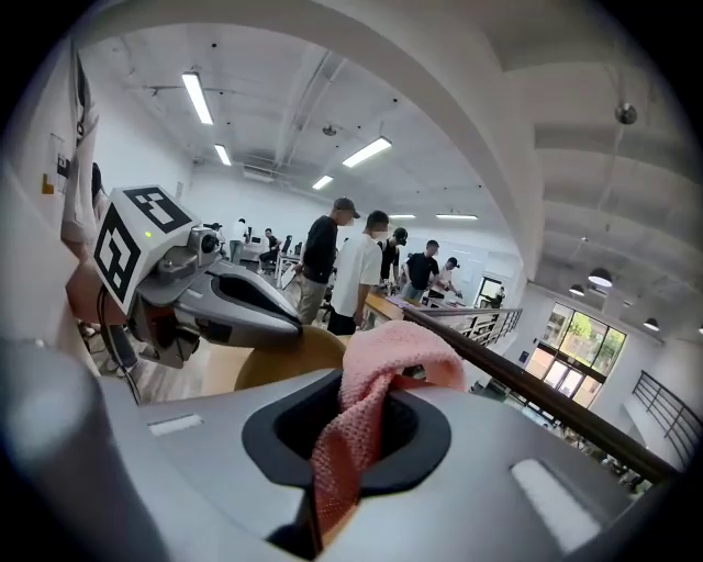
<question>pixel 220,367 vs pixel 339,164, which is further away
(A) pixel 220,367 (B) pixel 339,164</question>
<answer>B</answer>
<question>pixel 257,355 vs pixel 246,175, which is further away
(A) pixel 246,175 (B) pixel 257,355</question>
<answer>A</answer>
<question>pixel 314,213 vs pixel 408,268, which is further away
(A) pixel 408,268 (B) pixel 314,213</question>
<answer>B</answer>
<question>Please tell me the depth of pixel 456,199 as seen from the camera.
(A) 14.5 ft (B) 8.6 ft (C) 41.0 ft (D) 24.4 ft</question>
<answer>A</answer>
